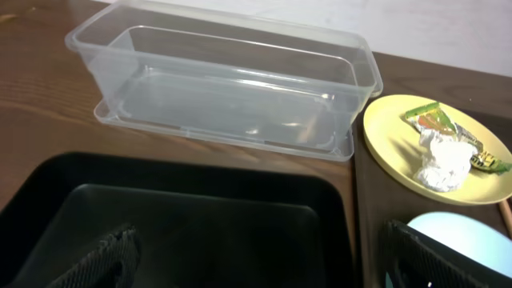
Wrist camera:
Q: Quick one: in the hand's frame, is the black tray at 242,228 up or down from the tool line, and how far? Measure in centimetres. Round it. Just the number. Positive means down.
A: 11
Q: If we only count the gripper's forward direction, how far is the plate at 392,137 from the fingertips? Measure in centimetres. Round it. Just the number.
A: 25
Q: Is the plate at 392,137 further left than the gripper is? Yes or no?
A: No
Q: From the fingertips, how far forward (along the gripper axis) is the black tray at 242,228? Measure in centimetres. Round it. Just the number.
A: 11
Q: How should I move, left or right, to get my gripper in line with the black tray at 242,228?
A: left
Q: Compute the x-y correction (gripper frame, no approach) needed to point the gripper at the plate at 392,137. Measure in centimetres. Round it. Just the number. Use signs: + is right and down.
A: [18, 7]
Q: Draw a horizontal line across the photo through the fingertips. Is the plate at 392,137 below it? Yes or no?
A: No
